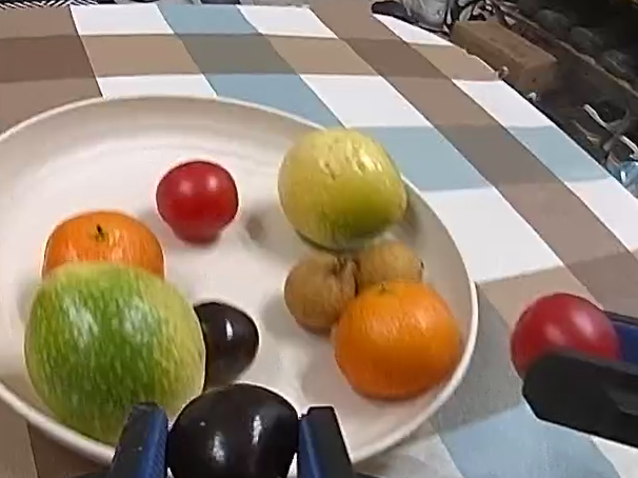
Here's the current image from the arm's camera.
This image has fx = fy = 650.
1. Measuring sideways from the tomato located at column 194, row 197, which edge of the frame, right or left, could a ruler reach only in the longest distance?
Right
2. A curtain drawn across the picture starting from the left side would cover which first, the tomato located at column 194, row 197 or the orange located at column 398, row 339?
The tomato
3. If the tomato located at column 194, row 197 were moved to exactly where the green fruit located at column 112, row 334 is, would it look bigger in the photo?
Yes
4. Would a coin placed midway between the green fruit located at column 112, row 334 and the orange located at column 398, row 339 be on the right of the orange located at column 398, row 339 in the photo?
No
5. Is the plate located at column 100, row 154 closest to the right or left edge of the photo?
Left
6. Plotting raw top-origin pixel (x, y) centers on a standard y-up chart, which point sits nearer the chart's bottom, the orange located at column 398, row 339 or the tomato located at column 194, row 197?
The tomato
